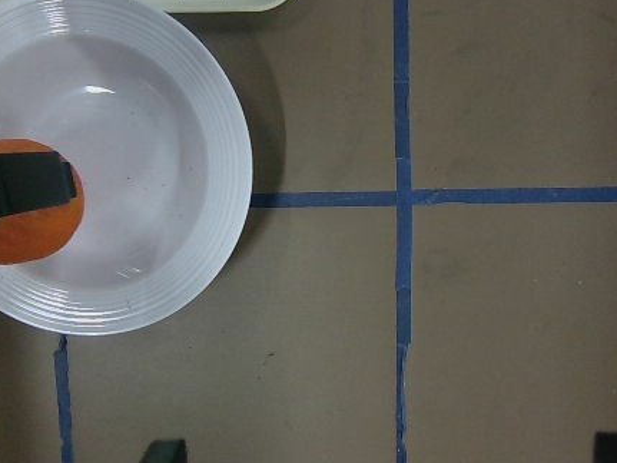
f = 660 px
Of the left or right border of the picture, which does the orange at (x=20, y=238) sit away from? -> right
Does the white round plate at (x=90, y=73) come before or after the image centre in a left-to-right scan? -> before
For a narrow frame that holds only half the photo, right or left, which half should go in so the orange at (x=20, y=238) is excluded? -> right
